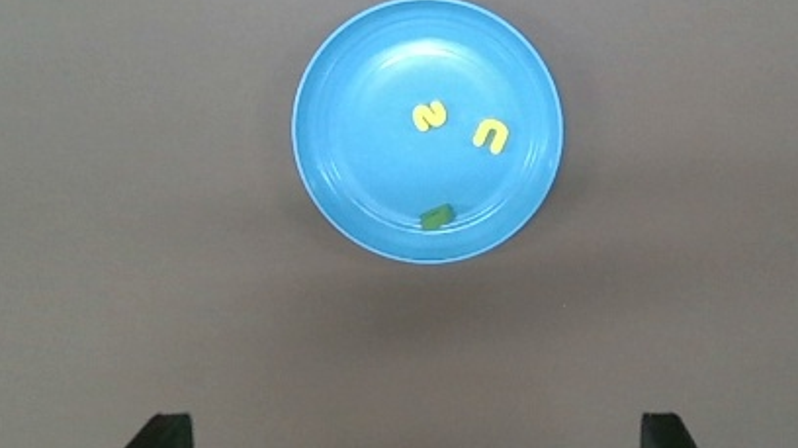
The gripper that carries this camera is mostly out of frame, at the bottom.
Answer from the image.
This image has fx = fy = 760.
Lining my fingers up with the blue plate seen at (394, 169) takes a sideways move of 46 millimeters left.
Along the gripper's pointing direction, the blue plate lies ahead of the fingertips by 413 millimeters.
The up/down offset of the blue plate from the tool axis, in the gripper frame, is 7 millimeters up.
